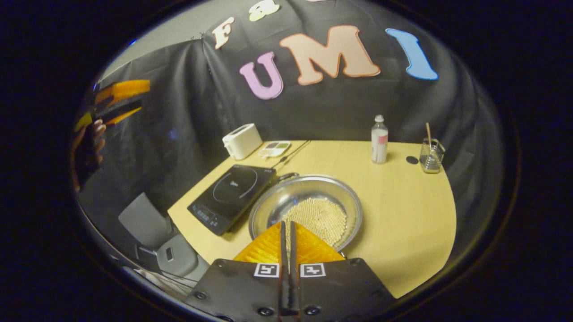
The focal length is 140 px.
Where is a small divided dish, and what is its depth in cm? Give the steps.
Pixel: (274, 148)
Edges: (259, 151), (290, 146)
Apparent span = sqrt((290 - 259)^2 + (151 - 146)^2) = 31 px
True span: about 17.7 cm
Depth = focal length * true span / apparent span = 140 * 17.7 / 31 = 79.9 cm
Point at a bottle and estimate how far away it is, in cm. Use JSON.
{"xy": [379, 139], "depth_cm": 41.9}
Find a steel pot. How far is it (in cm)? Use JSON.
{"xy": [274, 206], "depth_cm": 39.0}
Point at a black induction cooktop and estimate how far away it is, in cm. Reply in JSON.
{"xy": [233, 190], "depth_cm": 47.9}
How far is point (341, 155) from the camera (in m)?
0.597
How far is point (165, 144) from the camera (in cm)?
72.9
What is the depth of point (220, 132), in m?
1.040
